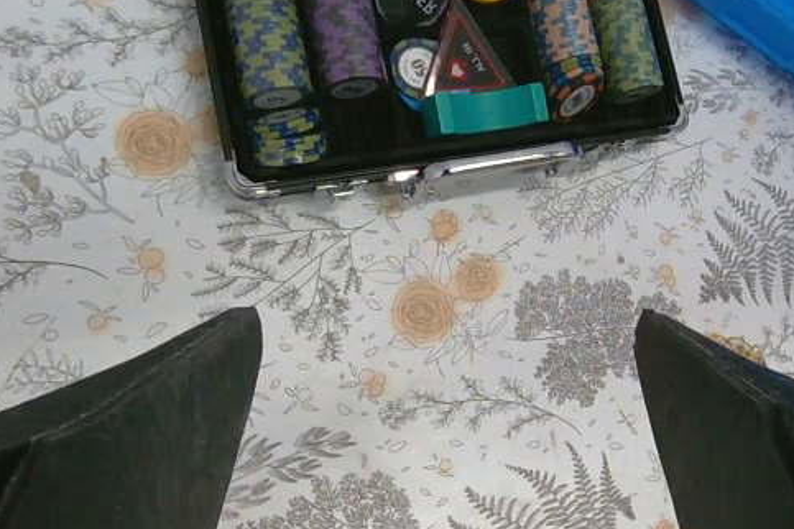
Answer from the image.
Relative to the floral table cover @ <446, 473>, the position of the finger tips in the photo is higher.
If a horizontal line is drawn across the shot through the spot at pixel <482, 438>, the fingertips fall above it.
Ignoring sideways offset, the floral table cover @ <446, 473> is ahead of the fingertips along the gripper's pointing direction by 0.061 meters.
